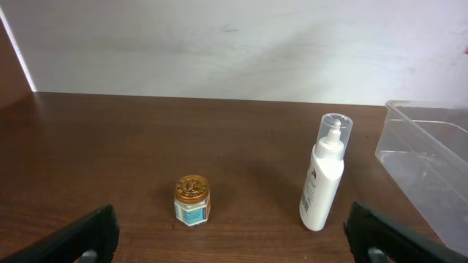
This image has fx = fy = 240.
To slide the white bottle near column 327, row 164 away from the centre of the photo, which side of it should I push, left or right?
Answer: Left.
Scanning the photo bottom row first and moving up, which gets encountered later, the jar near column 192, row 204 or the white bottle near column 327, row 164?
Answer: The white bottle.
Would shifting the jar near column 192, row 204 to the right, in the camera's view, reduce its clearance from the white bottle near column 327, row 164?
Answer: Yes.
